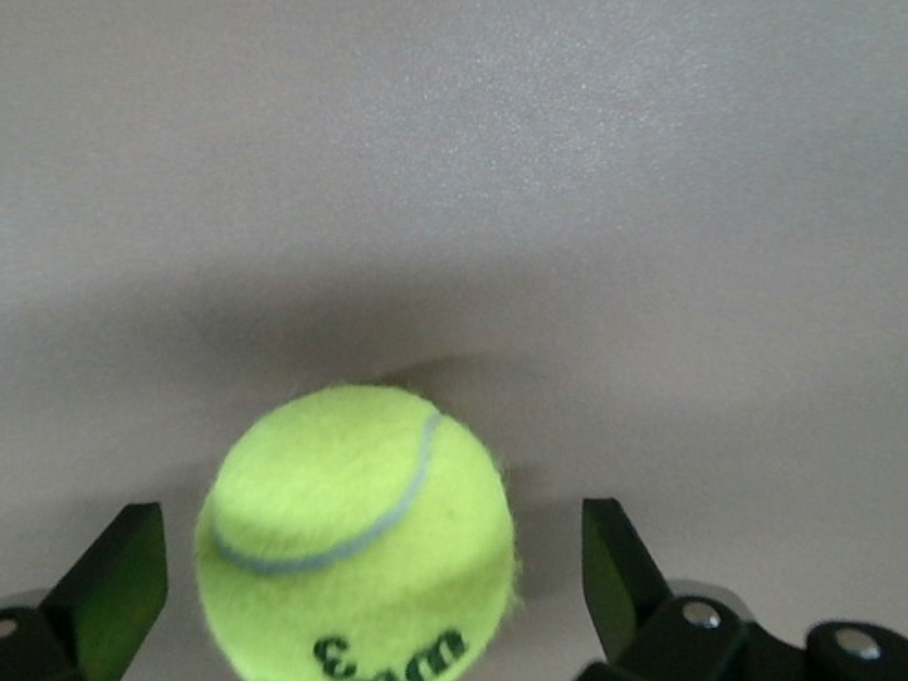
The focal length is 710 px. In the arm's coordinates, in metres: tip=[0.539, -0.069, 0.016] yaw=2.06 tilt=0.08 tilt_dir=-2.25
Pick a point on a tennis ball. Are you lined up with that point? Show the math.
Tennis ball: at (356, 546)
Spot straight below the gripper: (373, 514)
Gap right in the image ~ 0.000 m
Gap up in the image ~ 0.009 m (measured parallel to the ground, though from here the point appears below the landing spot)
Image right, in the arm's axes = (cos(yaw), sin(yaw)) = (cos(2.06), sin(2.06)) = (-0.470, 0.883)
Image up, in the arm's axes = (-sin(yaw), cos(yaw)) = (-0.883, -0.470)
Move = gap right * image right + gap up * image up = 0.000 * (-0.470, 0.883) + 0.009 * (-0.883, -0.470) = (-0.008, -0.004) m
Goal = tip + move = (0.539, -0.069) + (-0.008, -0.004) = (0.531, -0.073) m
Distance to move = sqrt((-0.008)**2 + (-0.004)**2) = 0.009 m
Lined up (within 0.02 m)? 0.009 < 0.02, so yes
